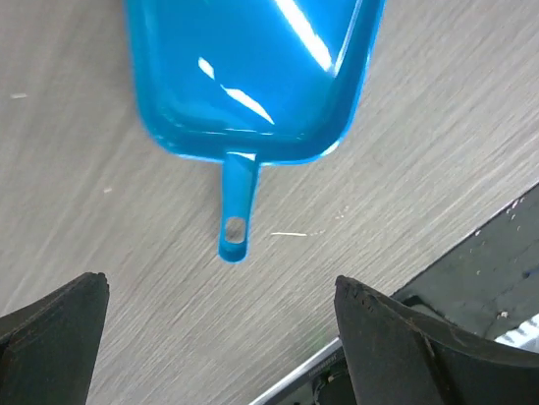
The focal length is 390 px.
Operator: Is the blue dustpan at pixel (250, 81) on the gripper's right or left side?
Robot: right
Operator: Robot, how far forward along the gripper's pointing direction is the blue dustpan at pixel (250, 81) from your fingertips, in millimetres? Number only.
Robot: 120
